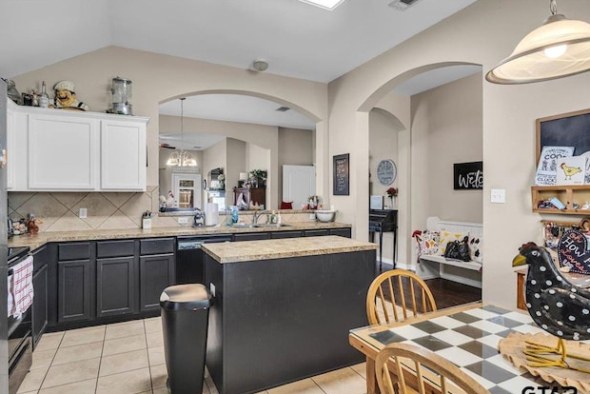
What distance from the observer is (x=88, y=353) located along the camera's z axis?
9.42ft

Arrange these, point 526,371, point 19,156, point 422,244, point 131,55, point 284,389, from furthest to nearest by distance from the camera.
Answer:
1. point 422,244
2. point 131,55
3. point 19,156
4. point 284,389
5. point 526,371

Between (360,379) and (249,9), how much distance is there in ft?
10.9

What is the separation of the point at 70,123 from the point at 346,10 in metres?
3.01

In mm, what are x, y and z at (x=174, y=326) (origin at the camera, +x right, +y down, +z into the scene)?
(-752, 812, 2120)

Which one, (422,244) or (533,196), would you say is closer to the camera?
(533,196)

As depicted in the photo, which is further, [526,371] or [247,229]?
[247,229]

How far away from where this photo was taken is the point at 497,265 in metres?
2.85

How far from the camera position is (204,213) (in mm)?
4416

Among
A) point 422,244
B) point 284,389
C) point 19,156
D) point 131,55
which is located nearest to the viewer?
point 284,389

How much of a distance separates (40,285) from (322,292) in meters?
2.48

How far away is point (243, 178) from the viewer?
941 centimetres

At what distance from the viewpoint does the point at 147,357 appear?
2.81 m

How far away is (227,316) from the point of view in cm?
220

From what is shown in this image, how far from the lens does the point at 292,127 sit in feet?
27.6

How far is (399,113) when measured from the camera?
5.80m

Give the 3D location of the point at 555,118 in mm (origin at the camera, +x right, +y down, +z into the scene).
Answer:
(1897, -572, 2455)

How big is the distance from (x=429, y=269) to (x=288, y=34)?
409 cm

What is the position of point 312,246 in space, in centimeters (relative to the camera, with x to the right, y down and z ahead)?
(14, 38, 262)

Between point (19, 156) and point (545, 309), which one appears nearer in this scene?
point (545, 309)

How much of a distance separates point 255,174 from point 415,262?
172 inches

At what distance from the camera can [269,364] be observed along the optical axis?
234 cm

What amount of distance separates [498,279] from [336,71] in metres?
3.37
